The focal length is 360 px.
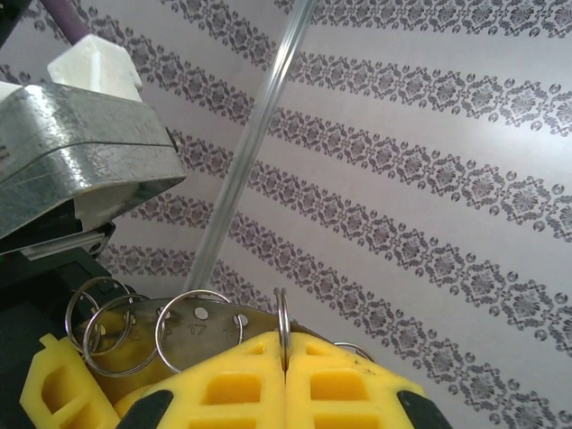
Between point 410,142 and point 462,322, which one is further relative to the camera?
point 410,142

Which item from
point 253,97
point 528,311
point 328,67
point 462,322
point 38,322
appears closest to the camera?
point 38,322

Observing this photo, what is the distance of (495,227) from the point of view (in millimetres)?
528

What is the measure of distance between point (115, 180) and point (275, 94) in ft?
2.674

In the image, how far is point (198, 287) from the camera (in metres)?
0.907

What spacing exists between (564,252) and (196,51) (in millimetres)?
707

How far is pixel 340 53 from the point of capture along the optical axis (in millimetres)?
761

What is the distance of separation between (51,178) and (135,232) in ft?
2.434

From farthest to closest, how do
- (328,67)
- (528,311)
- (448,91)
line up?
(328,67) → (448,91) → (528,311)

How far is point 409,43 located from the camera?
2.183ft

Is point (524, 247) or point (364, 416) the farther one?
point (524, 247)

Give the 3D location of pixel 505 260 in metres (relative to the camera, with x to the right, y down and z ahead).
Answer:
(0.321, 0.067, 0.513)

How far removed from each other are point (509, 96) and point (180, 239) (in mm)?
713

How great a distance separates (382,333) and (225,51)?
25.08 inches

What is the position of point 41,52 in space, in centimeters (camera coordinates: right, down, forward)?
(-37.4, -24.8, 53.9)

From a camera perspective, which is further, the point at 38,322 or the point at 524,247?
the point at 524,247

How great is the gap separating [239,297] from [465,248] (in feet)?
1.653

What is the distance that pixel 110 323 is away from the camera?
0.421ft

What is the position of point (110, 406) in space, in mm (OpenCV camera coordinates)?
(-55, 60, 108)

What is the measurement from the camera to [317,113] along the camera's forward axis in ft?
2.547

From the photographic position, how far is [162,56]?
0.664 metres

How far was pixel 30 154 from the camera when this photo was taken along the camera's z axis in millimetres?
76

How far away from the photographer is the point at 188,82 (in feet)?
2.352
